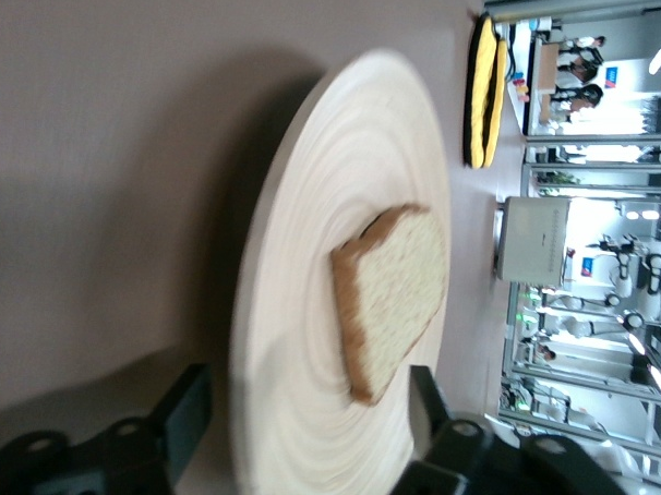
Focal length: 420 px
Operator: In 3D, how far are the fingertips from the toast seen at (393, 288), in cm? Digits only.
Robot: 15.3
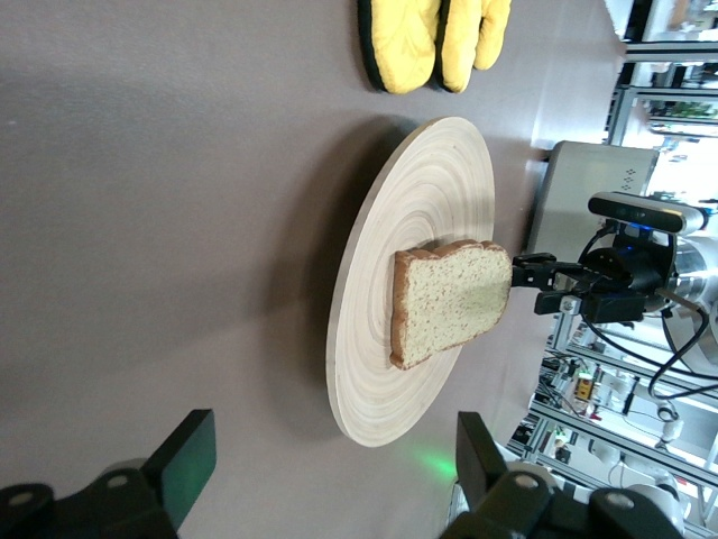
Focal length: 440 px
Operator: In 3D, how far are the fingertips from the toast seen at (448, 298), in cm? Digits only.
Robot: 30.1
